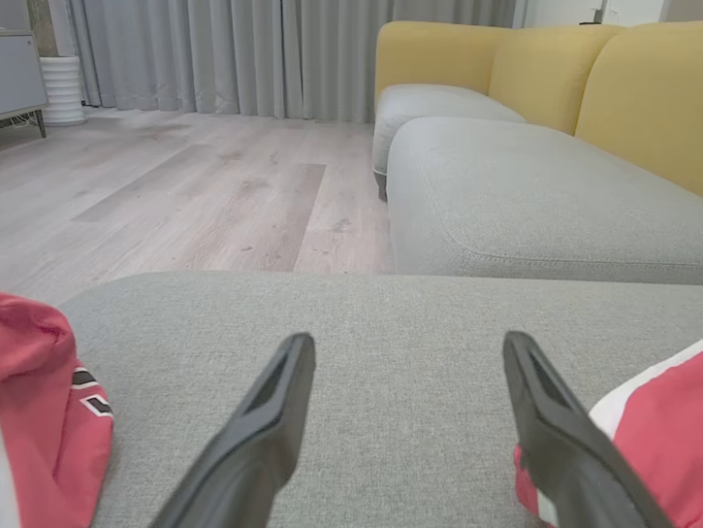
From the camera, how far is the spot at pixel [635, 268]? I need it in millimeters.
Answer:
Roughly 579 millimeters.
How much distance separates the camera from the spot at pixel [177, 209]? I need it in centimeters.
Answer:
Estimated at 173.1 centimeters.
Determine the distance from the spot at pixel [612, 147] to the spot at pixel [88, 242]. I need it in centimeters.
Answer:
That's roughly 152.2 centimeters.
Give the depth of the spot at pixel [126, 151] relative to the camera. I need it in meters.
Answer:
2.495 meters.
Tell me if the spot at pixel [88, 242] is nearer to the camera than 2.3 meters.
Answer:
yes
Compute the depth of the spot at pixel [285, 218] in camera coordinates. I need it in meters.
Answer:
It's about 1.674 meters away.
